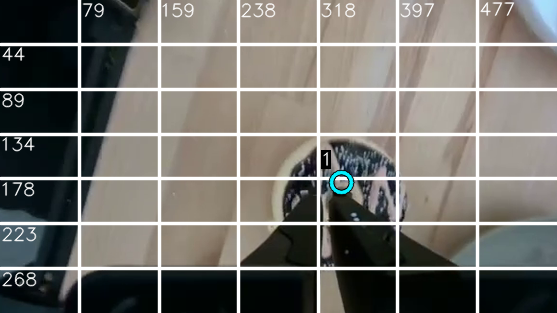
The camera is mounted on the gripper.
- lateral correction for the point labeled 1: right
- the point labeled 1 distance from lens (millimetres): 181
